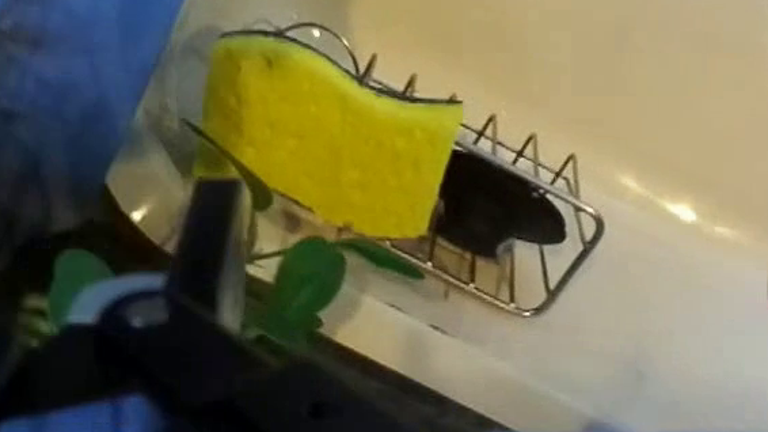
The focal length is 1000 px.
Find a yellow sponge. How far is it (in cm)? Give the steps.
Location: (343, 146)
Edges: (207, 90), (440, 181)
Size in pixels = √((440 − 207)² + (181 − 90)²) = 250 px
Actual size ≈ 11.3 cm
Depth = focal length × actual size / size in pixels = 1000 × 11.3 / 250 = 45.2 cm
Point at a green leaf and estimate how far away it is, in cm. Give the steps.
Location: (398, 265)
Edges: (347, 238), (422, 278)
Size in pixels = √((422 − 347)² + (278 − 238)²) = 85 px
Actual size ≈ 4.3 cm
Depth = focal length × actual size / size in pixels = 1000 × 4.3 / 85 = 50.6 cm
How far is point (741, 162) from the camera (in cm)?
60.2
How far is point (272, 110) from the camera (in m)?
0.450
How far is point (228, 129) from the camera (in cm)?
45.9
